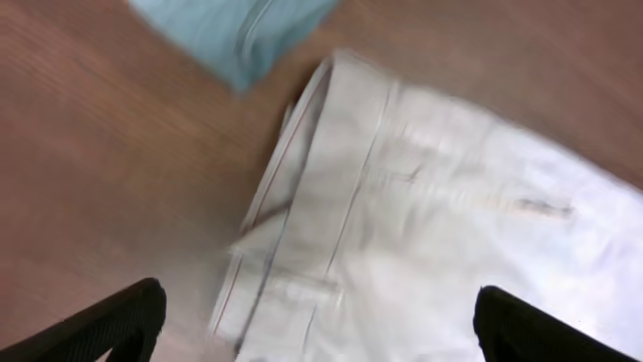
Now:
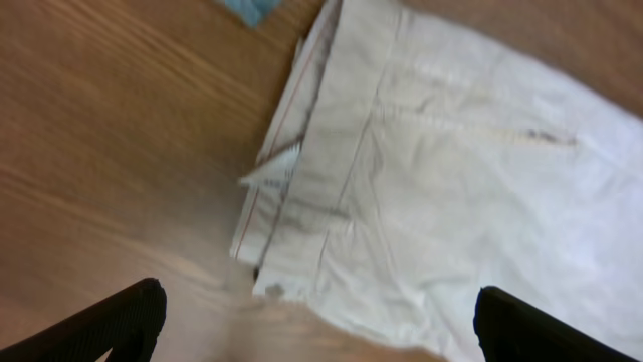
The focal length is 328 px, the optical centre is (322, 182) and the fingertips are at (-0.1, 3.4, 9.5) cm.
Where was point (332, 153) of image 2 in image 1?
[320, 220]
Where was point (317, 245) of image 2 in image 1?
[304, 319]
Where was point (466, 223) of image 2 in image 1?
[461, 294]
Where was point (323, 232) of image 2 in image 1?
[309, 305]
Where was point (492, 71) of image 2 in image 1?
[483, 141]
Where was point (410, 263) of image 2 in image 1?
[404, 337]
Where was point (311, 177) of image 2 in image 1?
[298, 246]
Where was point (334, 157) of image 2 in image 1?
[321, 225]
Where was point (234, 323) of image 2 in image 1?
out of view
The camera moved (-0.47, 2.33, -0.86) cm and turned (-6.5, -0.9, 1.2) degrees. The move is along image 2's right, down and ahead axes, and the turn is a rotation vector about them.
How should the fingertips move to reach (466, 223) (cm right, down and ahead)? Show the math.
Match in image 1: (461, 294)
Lens distortion: small
With the camera's turn undone = (461, 294) rotated by (6.5, 0.9, -1.2) degrees = (465, 252)
Disparity in y = 252 - 223 = 29 px
Pixels from centre = 252 - 182 = 70 px
Depth = (focal length * move down - pixels from centre * move ahead) / disparity = (328 * 2.33 - 70 * (-0.86)) / 29 = (764.24 - (-60.2)) / 29 = 824.44 / 29 = 28.4 cm
Right of the camera = (x - centre x) * depth / focal length = (466 - 322) * 28.4 / 328 = 12.5 cm
Down from the camera = (y - centre y) * depth / focal length = (223 - 182) * 28.4 / 328 = 3.5 cm
From the fingertips = (right, down, depth) - fingertips = (12.5, 3.5, 28.4) - (-0.1, 3.4, 9.5) = (12.6, 0.1, 18.9) cm
Is that point where the fingertips would close? no
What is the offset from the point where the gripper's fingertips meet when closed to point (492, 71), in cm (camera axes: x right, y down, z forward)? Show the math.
Match in image 1: (483, 141)
Lens distortion: small
With the camera's turn undone = (483, 141) rotated by (6.5, 0.9, -1.2) degrees = (492, 98)
Disparity in y = 98 - 71 = 27 px
Pixels from centre = 98 - 182 = -84 px
Depth = (focal length * move down - pixels from centre * move ahead) / disparity = (328 * 2.33 - (-84) * (-0.86)) / 27 = (764.24 - 72.24) / 27 = 692 / 27 = 25.6 cm
Right of the camera ≈ 13.5 cm
Down from the camera ≈ -8.7 cm
From the fingertips = (right, down, depth) - fingertips = (13.5, -8.7, 25.6) - (-0.1, 3.4, 9.5) = (13.6, -12.1, 16.1) cm
Is that point where the fingertips would close? no
